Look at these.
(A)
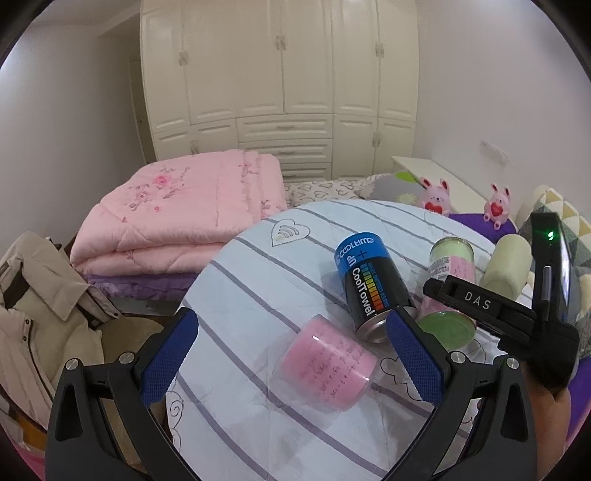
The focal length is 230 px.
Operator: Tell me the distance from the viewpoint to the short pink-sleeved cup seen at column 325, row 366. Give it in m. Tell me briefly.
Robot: Roughly 0.145 m.
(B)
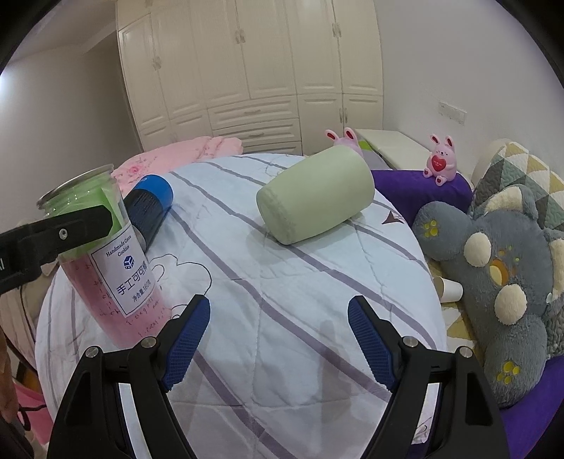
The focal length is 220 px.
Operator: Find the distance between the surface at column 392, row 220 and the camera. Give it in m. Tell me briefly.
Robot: 0.224 m or so.
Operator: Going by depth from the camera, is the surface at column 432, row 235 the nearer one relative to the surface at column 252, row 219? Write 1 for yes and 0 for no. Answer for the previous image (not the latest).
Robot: 1
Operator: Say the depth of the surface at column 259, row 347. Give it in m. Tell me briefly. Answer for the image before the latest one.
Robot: I'd estimate 0.210 m.
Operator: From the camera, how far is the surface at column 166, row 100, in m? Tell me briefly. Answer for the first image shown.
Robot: Estimated at 1.415 m.
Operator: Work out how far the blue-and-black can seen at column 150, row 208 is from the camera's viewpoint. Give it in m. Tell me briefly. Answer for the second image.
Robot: It's 0.241 m away.
